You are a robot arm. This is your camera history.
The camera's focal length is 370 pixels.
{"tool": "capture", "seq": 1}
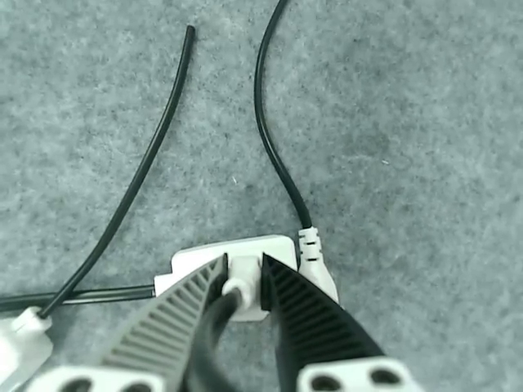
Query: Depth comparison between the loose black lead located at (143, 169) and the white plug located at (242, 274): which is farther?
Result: The loose black lead
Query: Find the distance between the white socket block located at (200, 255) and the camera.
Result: ~148 mm
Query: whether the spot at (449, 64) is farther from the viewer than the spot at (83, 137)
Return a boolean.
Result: True
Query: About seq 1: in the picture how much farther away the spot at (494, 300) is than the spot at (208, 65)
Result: ~47 mm
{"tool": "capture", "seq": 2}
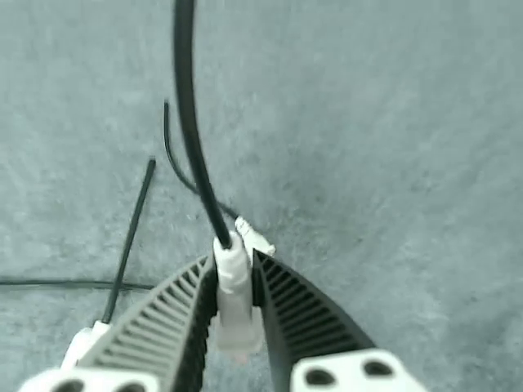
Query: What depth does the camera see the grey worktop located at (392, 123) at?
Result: ~336 mm
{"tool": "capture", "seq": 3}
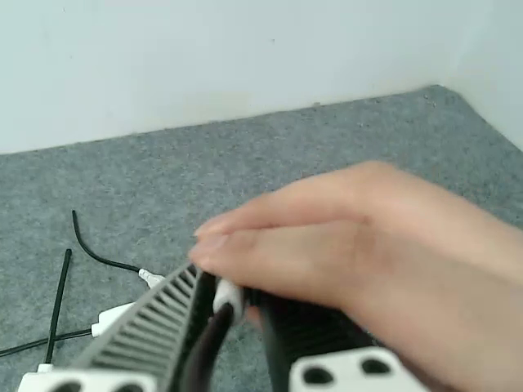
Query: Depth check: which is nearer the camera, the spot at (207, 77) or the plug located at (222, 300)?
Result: The plug located at (222, 300)
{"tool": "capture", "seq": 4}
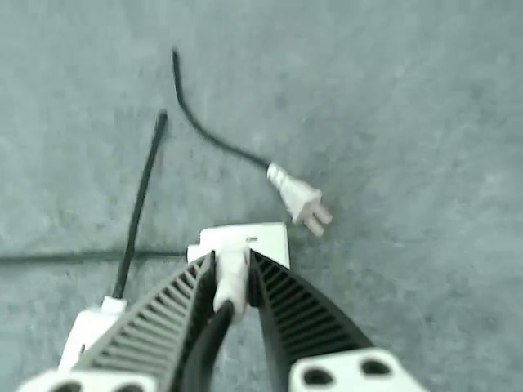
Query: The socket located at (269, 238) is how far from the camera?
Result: ~207 mm
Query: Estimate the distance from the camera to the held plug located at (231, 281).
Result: ~116 mm
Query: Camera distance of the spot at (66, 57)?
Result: ~270 mm
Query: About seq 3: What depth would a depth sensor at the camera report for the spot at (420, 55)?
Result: ~642 mm
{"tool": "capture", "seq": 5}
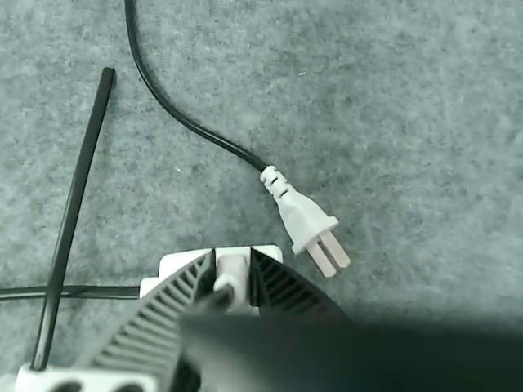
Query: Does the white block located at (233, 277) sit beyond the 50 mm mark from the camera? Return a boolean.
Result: True
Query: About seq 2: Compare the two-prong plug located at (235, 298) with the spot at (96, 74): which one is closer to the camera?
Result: The two-prong plug located at (235, 298)
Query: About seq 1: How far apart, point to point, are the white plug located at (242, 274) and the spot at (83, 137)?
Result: ~83 mm
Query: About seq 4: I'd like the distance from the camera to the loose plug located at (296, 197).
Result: ~222 mm
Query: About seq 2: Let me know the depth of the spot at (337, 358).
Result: ~76 mm
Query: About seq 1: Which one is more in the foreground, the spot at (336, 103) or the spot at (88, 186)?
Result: The spot at (88, 186)
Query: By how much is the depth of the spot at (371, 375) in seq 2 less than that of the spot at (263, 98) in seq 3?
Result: 512 mm
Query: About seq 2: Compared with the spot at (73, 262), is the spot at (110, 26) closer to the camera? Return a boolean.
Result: False
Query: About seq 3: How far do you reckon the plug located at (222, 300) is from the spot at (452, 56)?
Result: ~731 mm
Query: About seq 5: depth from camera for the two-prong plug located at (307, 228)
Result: ~150 mm
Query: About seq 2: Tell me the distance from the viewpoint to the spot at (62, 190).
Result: ~282 mm
